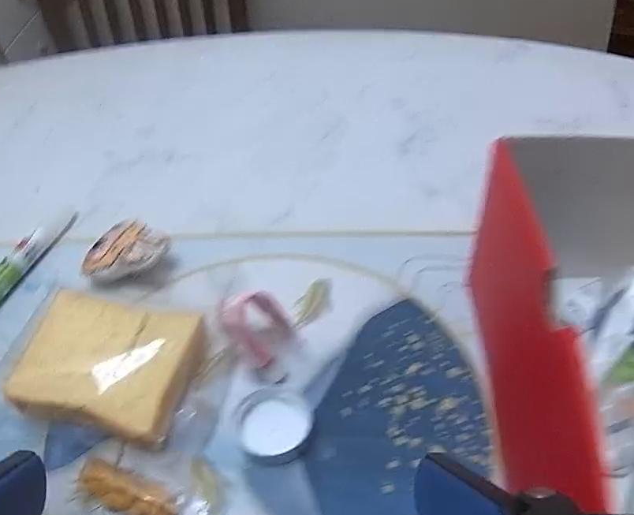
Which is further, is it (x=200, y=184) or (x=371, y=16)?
(x=371, y=16)

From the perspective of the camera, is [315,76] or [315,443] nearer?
[315,443]

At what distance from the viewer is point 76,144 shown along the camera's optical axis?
49.4 centimetres

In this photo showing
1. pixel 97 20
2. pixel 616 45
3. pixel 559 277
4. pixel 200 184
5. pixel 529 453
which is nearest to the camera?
pixel 529 453

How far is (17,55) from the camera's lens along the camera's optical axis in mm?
1012

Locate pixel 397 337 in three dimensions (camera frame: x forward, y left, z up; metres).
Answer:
(0.337, -0.047, -0.045)

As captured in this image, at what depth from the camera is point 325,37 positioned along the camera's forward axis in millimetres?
592

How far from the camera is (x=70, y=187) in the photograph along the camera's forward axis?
1.481 ft

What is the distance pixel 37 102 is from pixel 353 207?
0.372 metres

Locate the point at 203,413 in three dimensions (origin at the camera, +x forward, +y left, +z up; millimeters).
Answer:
(308, 61, -85)

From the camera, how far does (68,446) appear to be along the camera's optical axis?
0.967 feet

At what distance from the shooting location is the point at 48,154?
48.8 centimetres

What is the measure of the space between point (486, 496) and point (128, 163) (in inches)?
16.74

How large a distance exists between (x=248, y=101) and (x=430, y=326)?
27.9cm

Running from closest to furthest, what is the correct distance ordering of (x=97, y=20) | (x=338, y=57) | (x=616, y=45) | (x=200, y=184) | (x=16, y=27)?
1. (x=200, y=184)
2. (x=338, y=57)
3. (x=16, y=27)
4. (x=97, y=20)
5. (x=616, y=45)

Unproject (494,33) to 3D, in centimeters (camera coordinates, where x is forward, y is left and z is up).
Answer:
(127.2, -42.7, 52.9)

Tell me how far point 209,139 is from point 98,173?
9.7 cm

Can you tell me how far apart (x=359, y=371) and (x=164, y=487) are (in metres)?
0.124

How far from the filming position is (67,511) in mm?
268

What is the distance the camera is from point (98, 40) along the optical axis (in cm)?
120.0

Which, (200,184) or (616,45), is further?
(616,45)

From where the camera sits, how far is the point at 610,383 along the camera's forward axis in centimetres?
25.9

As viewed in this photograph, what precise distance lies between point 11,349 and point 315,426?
0.205 m
